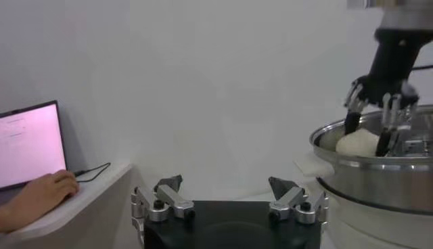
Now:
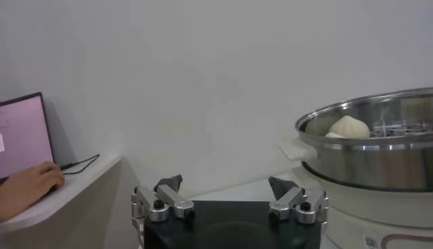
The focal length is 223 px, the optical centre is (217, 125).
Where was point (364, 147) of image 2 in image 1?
[383, 166]
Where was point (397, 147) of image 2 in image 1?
[420, 168]
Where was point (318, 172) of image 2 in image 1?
[334, 188]
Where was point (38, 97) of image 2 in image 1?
[54, 105]
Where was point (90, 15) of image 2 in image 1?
[106, 26]
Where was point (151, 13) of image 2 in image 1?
[165, 24]
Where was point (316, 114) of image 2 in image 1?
[330, 127]
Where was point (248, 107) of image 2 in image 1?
[259, 117]
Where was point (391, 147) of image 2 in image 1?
[413, 167]
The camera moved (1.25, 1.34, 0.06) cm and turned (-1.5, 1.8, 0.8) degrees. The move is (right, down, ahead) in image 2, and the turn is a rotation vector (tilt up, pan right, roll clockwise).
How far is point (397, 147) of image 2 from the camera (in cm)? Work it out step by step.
Same point in image 1: (420, 168)
Lens distortion: small
Without the rotation = (420, 168) rotated by (1.5, -1.8, -0.8) degrees = (407, 158)
Shift in y = 158 − 147 = 11 px
Pixels from centre = 158 − 125 = 33 px
Depth = (focal length × move down − pixels from centre × move ahead) ÷ shift = (223 × 1.34 − 33 × 0.06) ÷ 11 = (298.82 − 1.98) ÷ 11 = 296.84 ÷ 11 = 27.0 cm
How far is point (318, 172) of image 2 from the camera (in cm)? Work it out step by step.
Same point in image 1: (334, 188)
Lens distortion: small
Without the rotation = (334, 188) rotated by (1.5, -1.8, -0.8) degrees = (325, 179)
Shift in x = 325 − 318 = 7 px, too small to triangulate
Depth by eye ≈ 36.6 cm
